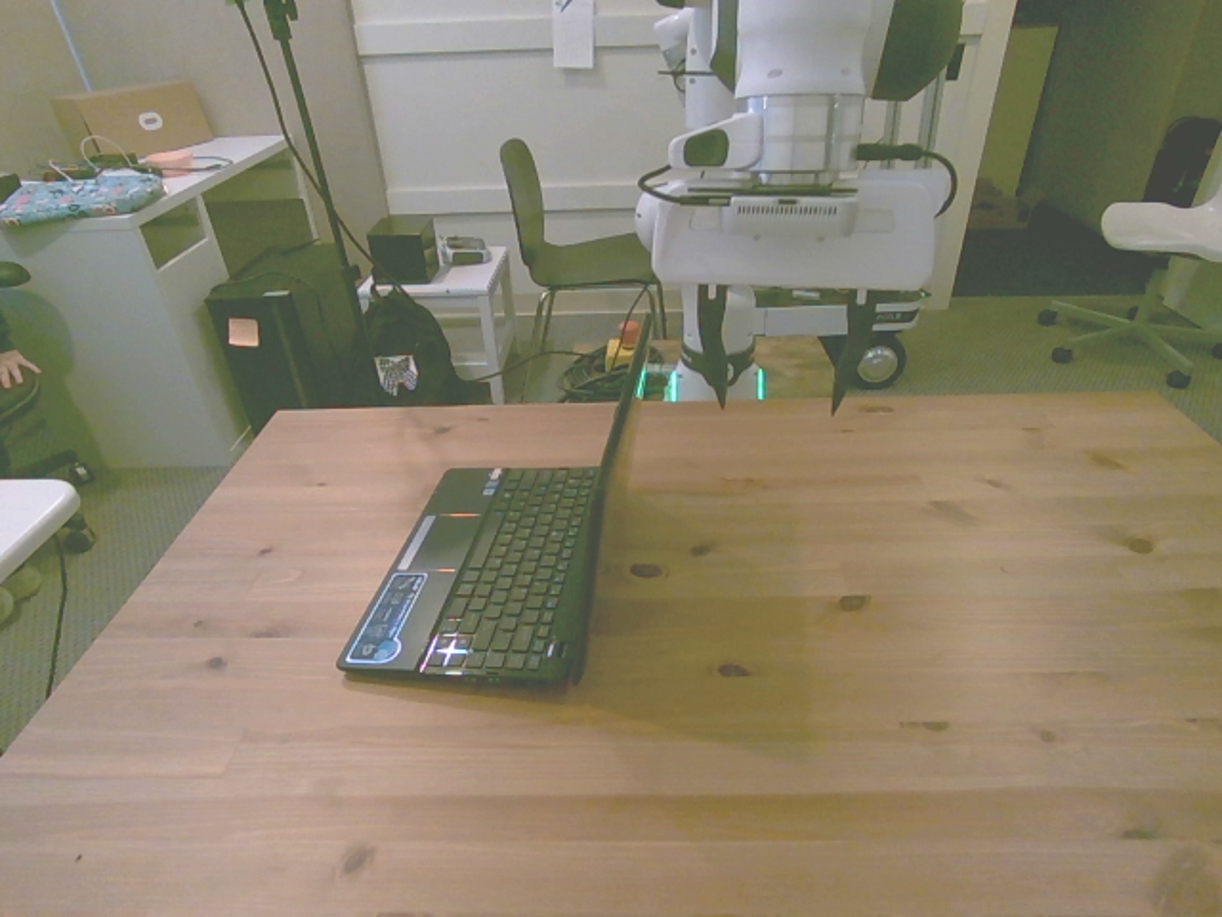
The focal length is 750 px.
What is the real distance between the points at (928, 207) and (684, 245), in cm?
16.7
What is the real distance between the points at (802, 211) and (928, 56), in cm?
14.8
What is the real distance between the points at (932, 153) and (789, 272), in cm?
11.8
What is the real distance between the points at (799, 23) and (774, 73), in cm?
3.0
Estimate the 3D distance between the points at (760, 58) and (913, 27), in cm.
13.2
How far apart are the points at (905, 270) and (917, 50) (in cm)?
16.1
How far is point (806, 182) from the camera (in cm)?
50.4
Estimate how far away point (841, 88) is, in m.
0.47
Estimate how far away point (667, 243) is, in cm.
55.3
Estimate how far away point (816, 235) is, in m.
0.53
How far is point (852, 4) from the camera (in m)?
0.46
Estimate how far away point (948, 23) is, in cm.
52.9
